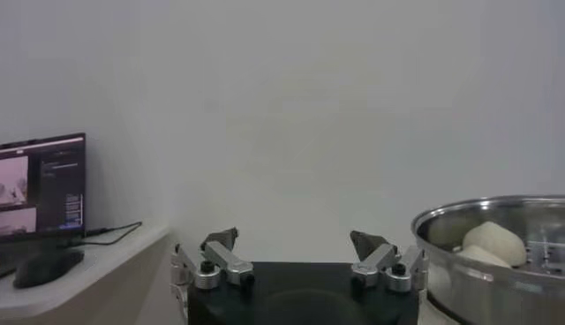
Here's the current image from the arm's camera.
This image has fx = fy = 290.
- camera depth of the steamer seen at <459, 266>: 27.8 cm
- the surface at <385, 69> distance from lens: 64.3 cm
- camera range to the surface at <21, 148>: 69.6 cm
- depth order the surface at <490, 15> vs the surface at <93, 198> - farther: the surface at <93, 198>
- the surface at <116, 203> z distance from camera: 72.7 cm
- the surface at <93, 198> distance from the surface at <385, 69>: 77.4 cm
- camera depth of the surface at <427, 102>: 63.7 cm
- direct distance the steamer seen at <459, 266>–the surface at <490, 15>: 59.0 cm
